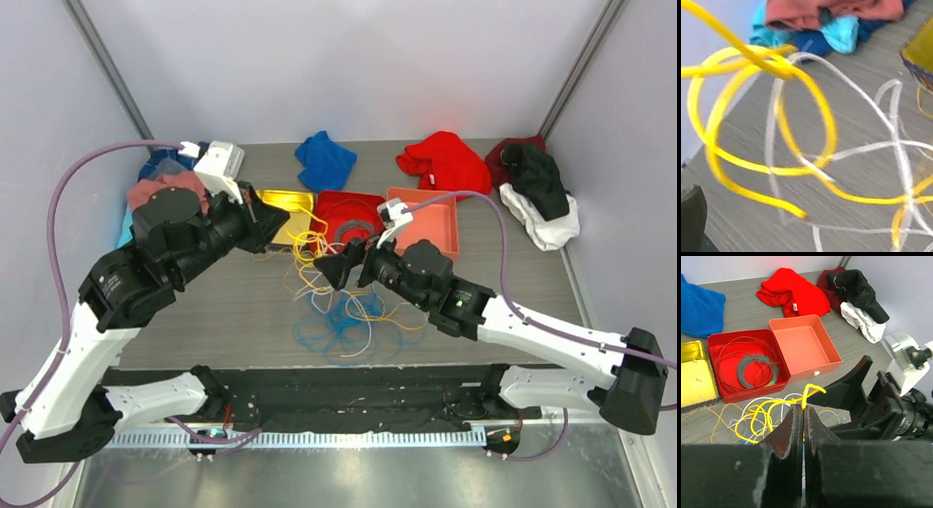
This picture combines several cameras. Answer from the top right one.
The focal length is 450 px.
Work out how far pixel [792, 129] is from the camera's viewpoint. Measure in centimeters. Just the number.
60.8

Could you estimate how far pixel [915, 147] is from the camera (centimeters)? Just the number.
48.1

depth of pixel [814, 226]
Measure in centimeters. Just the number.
50.1

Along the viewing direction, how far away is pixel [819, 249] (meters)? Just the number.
0.480

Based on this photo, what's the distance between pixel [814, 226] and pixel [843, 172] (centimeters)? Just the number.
7.0

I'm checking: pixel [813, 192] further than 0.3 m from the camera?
Yes

